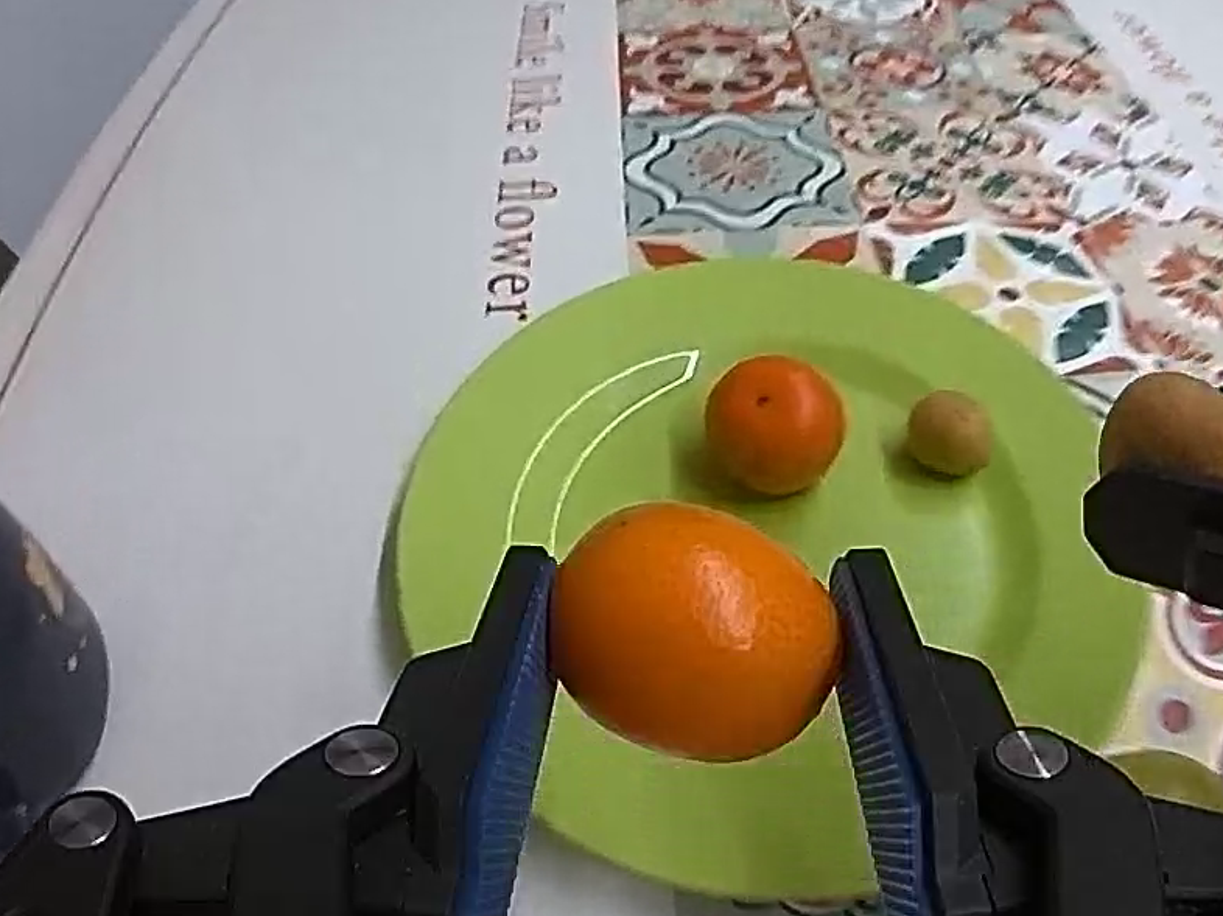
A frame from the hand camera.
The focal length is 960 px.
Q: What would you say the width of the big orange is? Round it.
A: Approximately 4 centimetres.
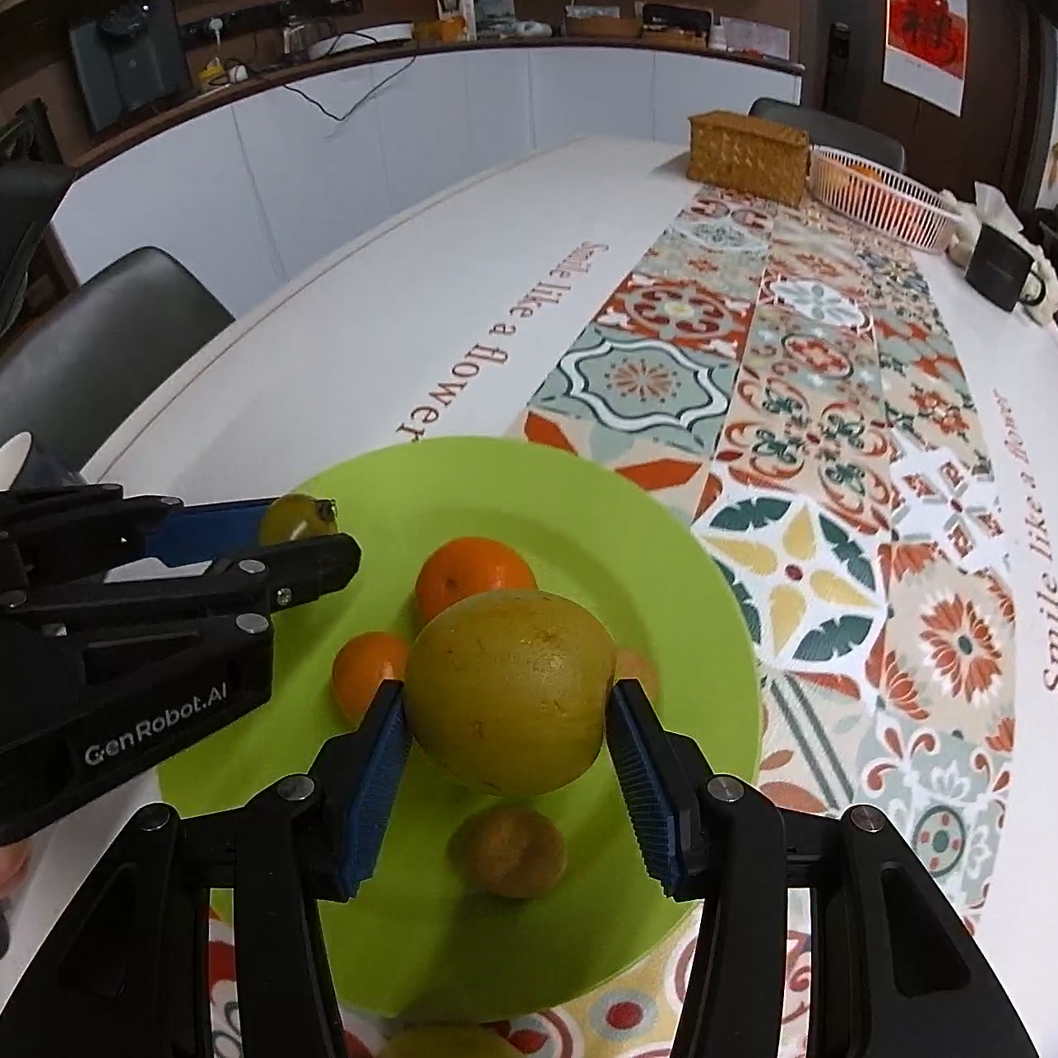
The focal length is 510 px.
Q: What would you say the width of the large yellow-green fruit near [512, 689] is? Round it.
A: Approximately 4 centimetres.
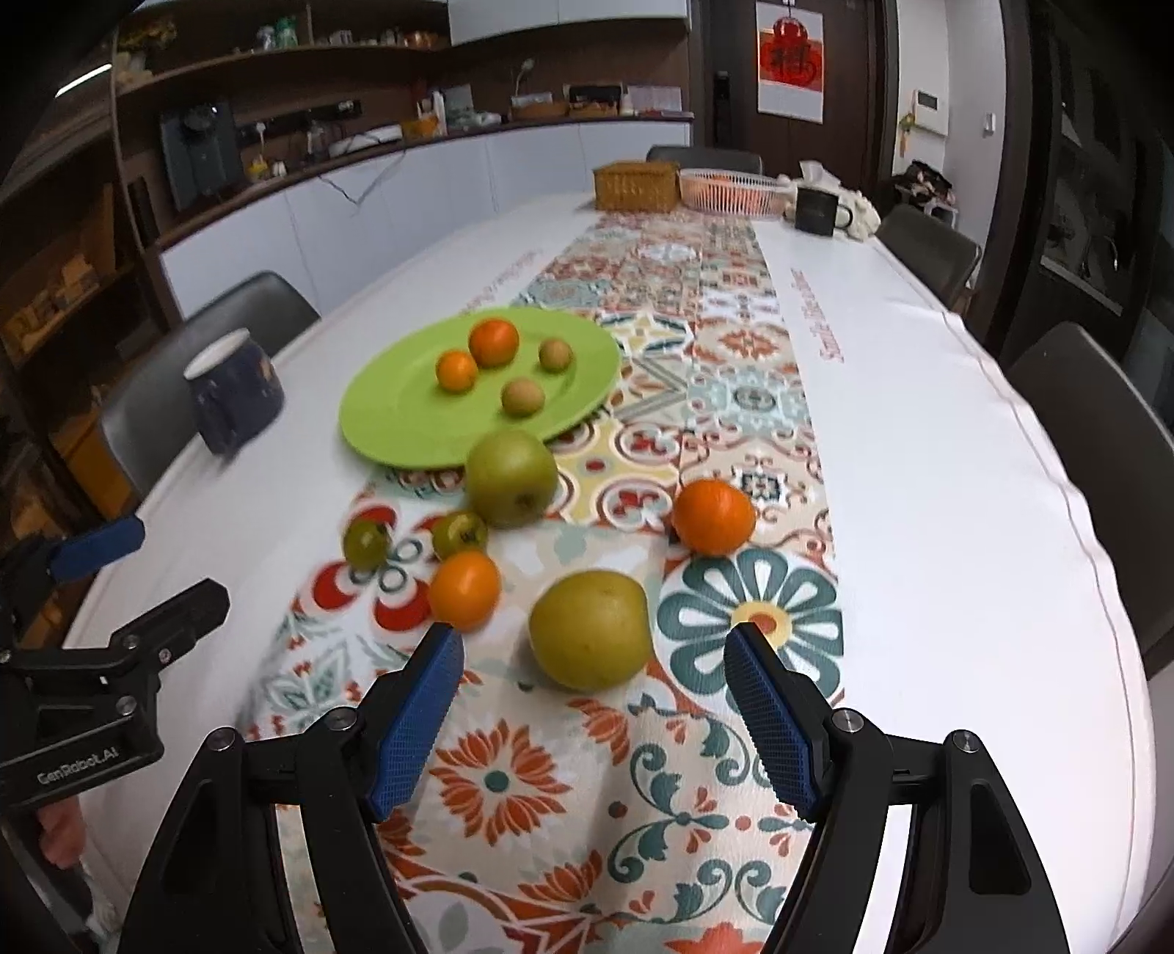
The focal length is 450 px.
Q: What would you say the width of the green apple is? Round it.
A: Approximately 5 centimetres.
